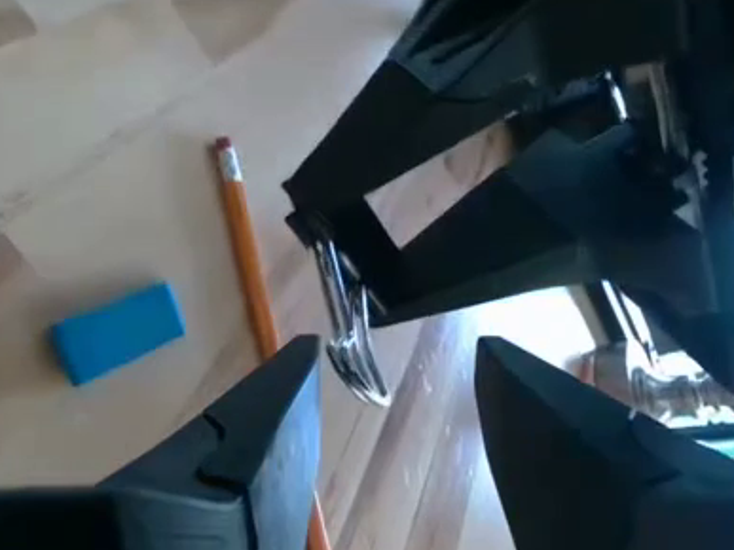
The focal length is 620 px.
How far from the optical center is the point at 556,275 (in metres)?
0.146

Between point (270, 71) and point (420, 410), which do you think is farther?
point (420, 410)

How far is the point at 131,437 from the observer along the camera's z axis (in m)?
0.185

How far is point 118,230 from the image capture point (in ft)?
0.653

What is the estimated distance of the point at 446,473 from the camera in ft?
1.112

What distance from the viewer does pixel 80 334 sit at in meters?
0.174

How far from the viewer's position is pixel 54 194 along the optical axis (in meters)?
0.182

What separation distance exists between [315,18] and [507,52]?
254 millimetres

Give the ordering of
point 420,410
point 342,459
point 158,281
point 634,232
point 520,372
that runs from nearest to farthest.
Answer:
point 520,372
point 634,232
point 158,281
point 342,459
point 420,410

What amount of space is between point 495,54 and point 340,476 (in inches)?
7.84

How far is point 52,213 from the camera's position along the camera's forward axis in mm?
180

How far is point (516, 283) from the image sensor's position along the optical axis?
0.495 feet

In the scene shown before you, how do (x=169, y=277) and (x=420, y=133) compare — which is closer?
(x=420, y=133)

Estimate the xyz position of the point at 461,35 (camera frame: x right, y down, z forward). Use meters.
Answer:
(0.018, -0.046, 0.118)

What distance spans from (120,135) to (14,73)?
0.038 meters

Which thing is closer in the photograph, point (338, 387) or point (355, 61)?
point (338, 387)

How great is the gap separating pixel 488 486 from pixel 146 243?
26.3 centimetres

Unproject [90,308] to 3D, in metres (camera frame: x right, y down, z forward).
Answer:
(-0.084, 0.010, 0.184)

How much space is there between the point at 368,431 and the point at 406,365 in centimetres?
5.4

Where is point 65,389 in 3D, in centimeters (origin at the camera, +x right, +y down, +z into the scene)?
(-8.5, 3.2, 17.1)

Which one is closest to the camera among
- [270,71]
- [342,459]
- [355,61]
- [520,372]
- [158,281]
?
[520,372]

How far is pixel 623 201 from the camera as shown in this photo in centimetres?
14.3

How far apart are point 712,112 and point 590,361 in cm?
54.3
